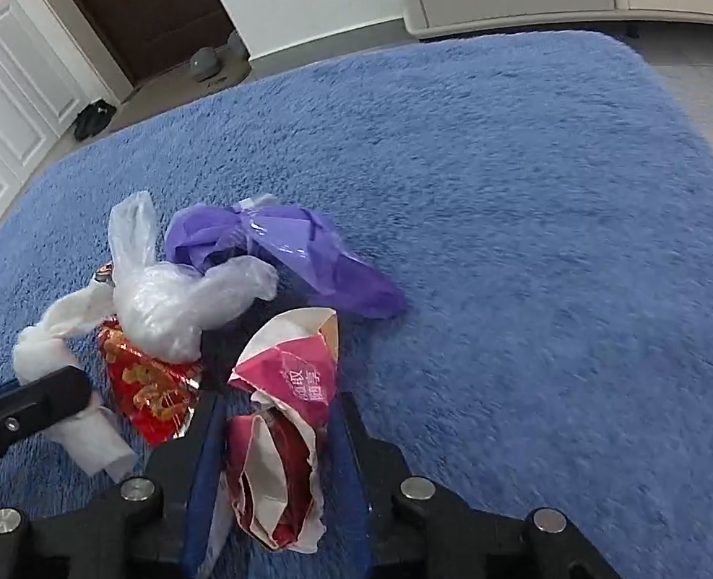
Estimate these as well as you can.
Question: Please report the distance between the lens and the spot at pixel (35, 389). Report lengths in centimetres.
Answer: Roughly 12.7 cm from the viewpoint.

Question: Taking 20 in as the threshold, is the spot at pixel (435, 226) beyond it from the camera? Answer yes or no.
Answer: No

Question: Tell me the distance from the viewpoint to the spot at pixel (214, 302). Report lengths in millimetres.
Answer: It's about 139 mm away.

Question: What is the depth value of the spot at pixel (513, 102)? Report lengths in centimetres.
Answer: The depth is 21.0 cm.

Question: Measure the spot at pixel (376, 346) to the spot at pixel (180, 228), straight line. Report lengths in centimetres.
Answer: It's about 8.1 cm.

